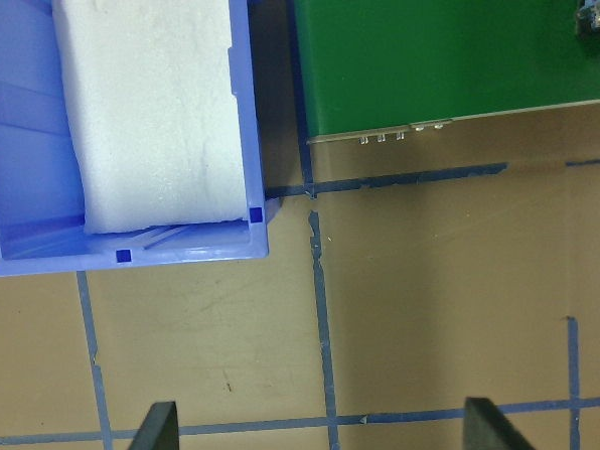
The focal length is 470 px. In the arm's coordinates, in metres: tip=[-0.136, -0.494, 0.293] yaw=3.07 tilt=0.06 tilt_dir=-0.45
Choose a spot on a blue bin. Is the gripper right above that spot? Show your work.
Blue bin: at (26, 168)
Where the gripper would land: (312, 273)
Offset right in the picture: about -0.222 m
Offset up in the picture: about 0.101 m
Picture right, in the arm's axes = (cos(yaw), sin(yaw)) = (cos(3.07), sin(3.07)) = (-0.997, 0.072)
Picture up, in the arm's axes = (-sin(yaw), cos(yaw)) = (-0.072, -0.997)
Move = offset right * picture right + offset up * picture up = -0.222 * (-0.997, 0.072) + 0.101 * (-0.072, -0.997) = (0.214, -0.117) m
Goal = tip + move = (-0.136, -0.494) + (0.214, -0.117) = (0.078, -0.611) m
Distance to move = sqrt(0.214^2 + (-0.117)^2) = 0.244 m
Lined up (within 0.02 m)? 0.244 >= 0.02, so no
